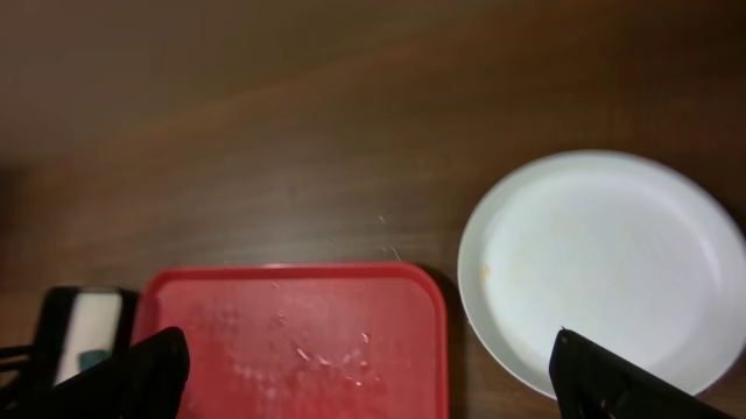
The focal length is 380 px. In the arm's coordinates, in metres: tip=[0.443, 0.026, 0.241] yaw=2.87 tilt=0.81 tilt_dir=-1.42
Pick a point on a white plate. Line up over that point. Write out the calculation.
White plate: at (606, 268)
Where the gripper would land: (484, 330)
Error right in the picture ~ 0.090 m
Error up in the picture ~ 0.045 m
Picture right, in the arm's axes = (cos(yaw), sin(yaw)) = (cos(2.87), sin(2.87)) = (-0.963, 0.268)
Picture up, in the arm's axes = (-sin(yaw), cos(yaw)) = (-0.268, -0.963)
Move = error right * picture right + error up * picture up = 0.090 * (-0.963, 0.268) + 0.045 * (-0.268, -0.963) = (-0.099, -0.019) m
New position = tip + move = (0.443, 0.026) + (-0.099, -0.019) = (0.344, 0.007) m
Distance to move = sqrt((-0.099)**2 + (-0.019)**2) = 0.101 m
Lined up already (within 0.02 m)? 0.101 >= 0.02, so no
